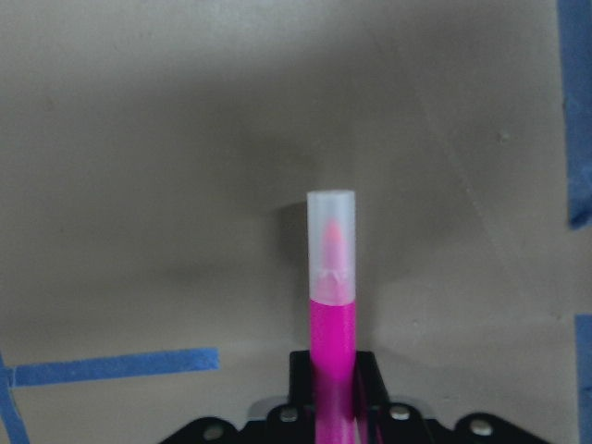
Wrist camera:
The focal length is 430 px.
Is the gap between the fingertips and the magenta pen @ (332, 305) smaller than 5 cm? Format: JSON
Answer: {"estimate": true}
